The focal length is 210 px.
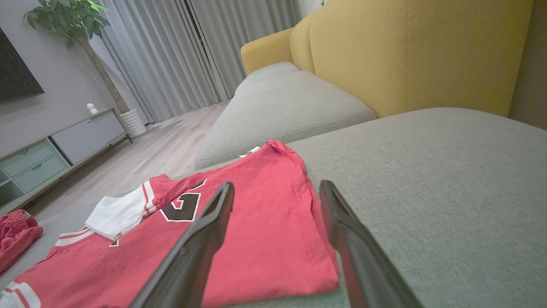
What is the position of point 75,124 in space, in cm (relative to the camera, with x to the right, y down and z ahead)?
(-199.5, -46.8, 205.1)

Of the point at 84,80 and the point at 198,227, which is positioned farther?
the point at 84,80

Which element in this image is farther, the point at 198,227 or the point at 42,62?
the point at 42,62

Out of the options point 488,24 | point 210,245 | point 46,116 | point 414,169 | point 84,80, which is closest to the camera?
point 210,245

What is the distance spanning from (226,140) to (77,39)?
3347 mm

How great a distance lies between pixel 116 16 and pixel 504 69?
4.35 m

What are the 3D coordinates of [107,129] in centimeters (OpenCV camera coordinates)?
(-195.3, -48.4, 242.3)

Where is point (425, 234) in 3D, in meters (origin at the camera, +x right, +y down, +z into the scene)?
(0.130, 0.054, 0.176)

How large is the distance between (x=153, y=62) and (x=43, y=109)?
5.568 ft

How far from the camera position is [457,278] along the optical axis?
14.3 cm

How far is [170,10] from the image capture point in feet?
9.76

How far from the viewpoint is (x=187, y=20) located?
119.84 inches

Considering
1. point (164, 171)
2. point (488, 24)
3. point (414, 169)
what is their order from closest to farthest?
point (414, 169)
point (488, 24)
point (164, 171)

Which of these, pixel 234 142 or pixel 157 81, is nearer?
pixel 234 142

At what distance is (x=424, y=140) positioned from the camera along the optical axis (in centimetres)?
29.5

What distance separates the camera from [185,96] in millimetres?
3554

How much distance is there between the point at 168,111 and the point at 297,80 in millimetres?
3318

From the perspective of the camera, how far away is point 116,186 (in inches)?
63.00

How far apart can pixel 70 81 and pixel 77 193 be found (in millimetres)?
1716

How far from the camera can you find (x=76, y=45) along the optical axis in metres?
2.66

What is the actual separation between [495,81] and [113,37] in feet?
14.39

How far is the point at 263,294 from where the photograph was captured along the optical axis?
0.545 ft

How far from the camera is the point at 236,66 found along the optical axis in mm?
3366
